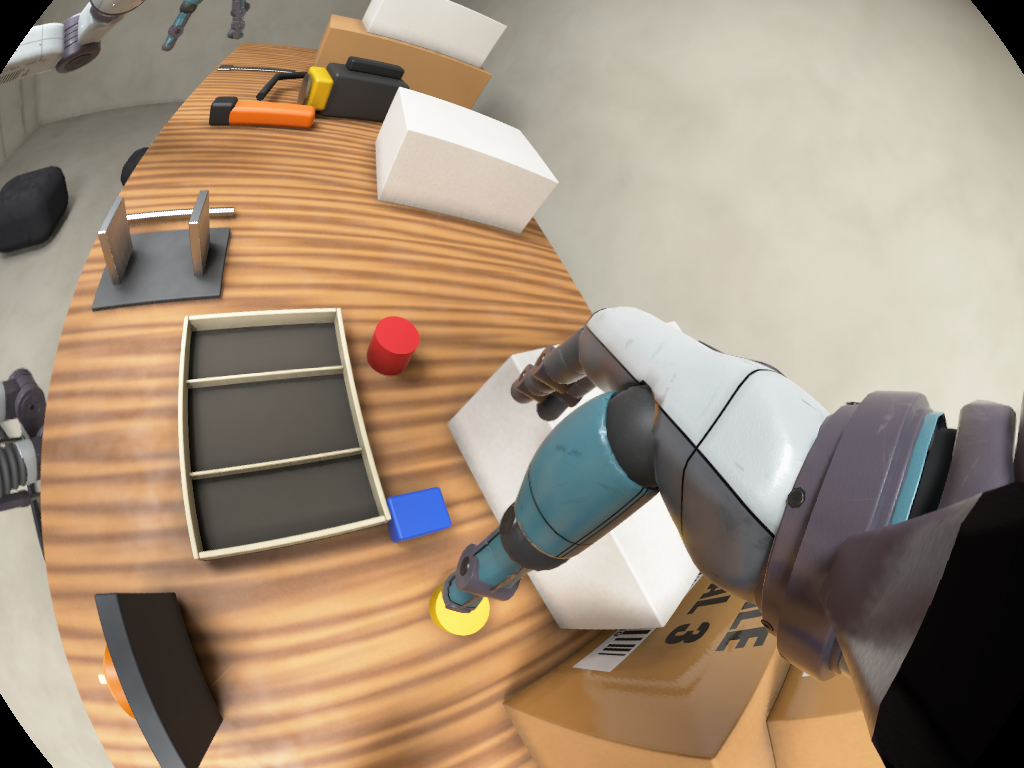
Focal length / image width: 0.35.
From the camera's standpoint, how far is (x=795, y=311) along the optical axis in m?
0.651

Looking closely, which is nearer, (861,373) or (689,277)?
(861,373)

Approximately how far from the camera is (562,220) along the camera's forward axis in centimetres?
119.1

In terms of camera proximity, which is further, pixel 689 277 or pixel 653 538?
pixel 689 277

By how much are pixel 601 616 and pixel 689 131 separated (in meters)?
1.142

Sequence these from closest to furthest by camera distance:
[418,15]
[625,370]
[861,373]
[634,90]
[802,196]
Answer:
[625,370] → [861,373] → [802,196] → [418,15] → [634,90]

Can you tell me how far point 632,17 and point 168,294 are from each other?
156.3 centimetres

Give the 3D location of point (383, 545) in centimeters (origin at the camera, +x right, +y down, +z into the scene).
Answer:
(-13.2, 16.6, 32.9)

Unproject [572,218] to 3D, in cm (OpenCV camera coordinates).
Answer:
(21.1, -57.6, 115.5)

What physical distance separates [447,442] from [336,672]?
0.967 ft

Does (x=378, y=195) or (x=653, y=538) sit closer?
(x=653, y=538)

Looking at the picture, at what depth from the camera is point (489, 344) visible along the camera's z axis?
0.556 meters

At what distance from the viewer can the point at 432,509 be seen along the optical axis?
34.4cm

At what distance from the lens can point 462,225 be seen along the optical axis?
0.690m

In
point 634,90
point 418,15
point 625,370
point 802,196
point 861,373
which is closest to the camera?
point 625,370

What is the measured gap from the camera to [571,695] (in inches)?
10.30

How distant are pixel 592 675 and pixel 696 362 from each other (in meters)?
0.377

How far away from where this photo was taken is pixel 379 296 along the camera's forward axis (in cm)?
48.7

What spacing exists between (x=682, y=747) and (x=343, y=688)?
29.2 centimetres

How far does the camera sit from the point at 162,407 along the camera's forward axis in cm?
25.4

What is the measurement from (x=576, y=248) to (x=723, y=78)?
764 millimetres

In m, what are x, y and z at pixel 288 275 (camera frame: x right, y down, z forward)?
(-0.310, -0.150, 0.418)

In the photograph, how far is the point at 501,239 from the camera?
2.419 feet
